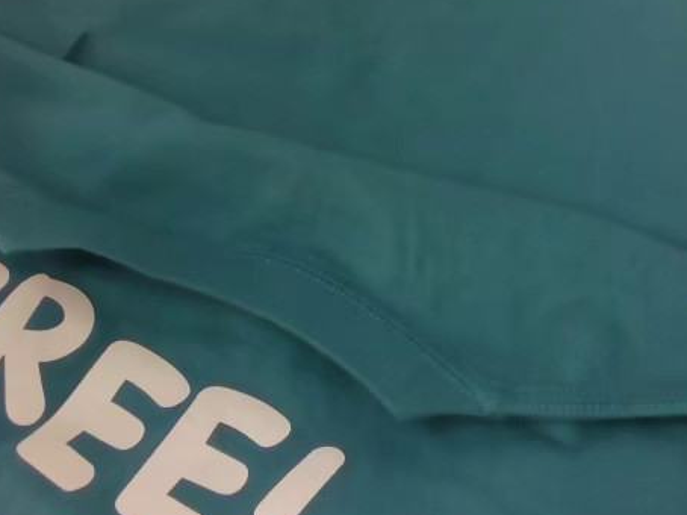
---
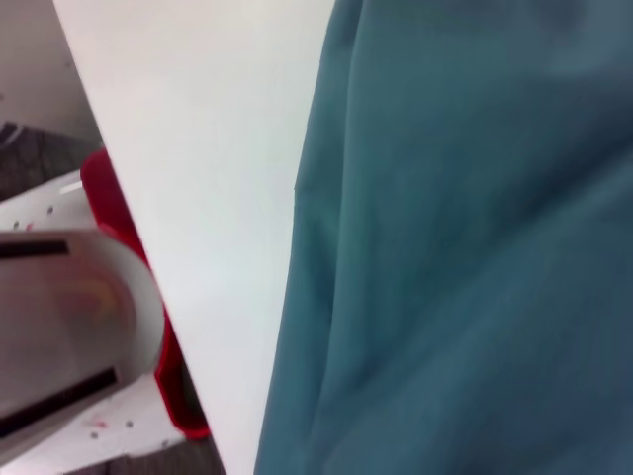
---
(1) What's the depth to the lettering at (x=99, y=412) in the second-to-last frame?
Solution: Around 0.310 m.
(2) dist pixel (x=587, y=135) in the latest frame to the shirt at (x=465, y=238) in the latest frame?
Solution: Around 0.050 m.
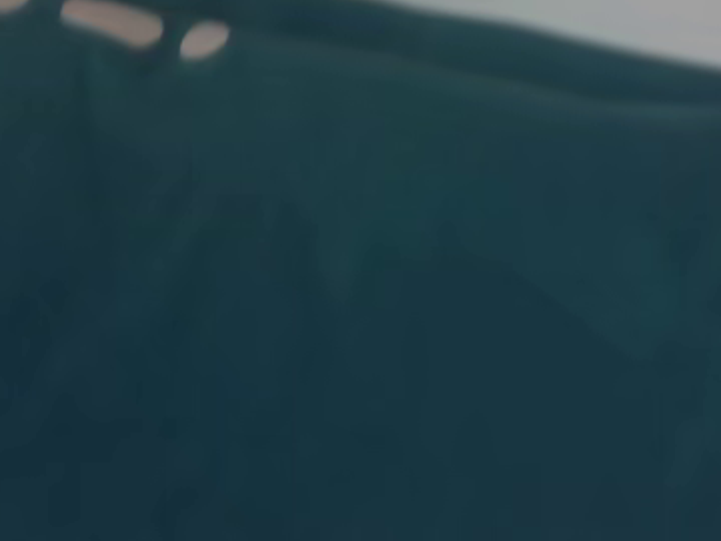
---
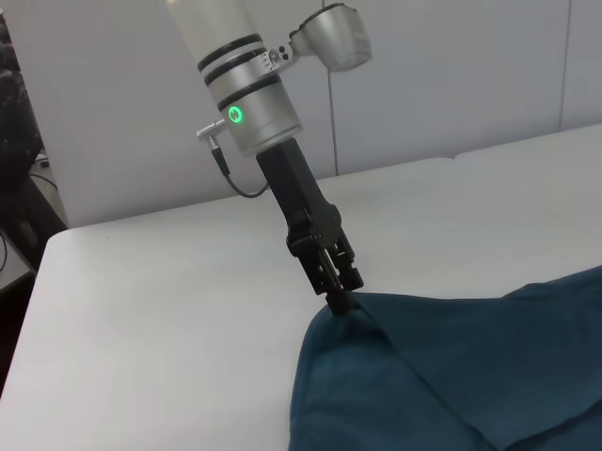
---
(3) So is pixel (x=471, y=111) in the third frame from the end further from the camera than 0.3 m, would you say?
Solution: Nope.
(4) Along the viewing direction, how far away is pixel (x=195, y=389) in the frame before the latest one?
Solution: Around 0.285 m.
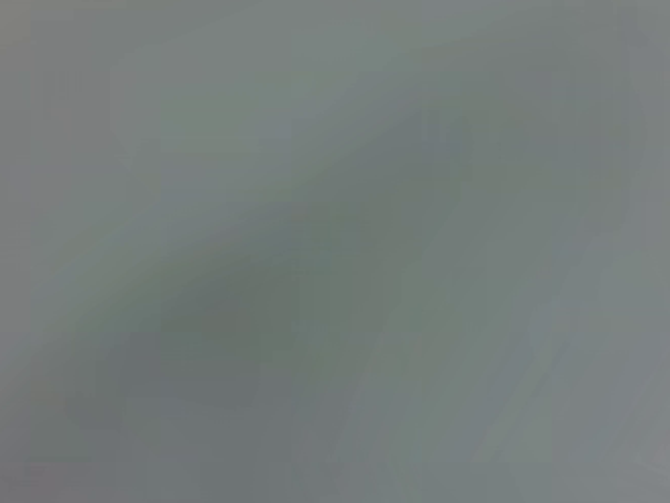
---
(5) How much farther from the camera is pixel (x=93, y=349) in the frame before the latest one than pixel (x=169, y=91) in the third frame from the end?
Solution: 0.211 m.
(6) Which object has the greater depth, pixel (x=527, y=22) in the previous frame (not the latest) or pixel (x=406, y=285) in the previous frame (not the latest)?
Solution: Pixel (x=527, y=22) in the previous frame (not the latest).
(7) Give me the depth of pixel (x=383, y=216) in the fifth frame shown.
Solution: Around 0.279 m.
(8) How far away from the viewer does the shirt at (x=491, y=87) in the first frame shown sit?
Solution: Around 0.371 m.
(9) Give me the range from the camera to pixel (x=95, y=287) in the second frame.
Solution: Around 0.660 m.
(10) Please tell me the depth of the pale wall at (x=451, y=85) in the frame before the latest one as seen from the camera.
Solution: Around 0.840 m.
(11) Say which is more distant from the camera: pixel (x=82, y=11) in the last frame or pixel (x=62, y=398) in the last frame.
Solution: Pixel (x=82, y=11) in the last frame.
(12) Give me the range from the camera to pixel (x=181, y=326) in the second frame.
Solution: Around 0.258 m.
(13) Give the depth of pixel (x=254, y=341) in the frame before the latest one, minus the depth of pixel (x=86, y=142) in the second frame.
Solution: -0.585 m.
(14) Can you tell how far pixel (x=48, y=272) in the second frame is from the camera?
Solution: Around 0.606 m.
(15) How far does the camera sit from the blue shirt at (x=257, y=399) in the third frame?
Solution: Around 0.282 m.
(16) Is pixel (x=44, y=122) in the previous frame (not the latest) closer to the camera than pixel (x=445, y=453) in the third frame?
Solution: Nope.
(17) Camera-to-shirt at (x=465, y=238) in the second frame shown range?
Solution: Around 0.204 m.
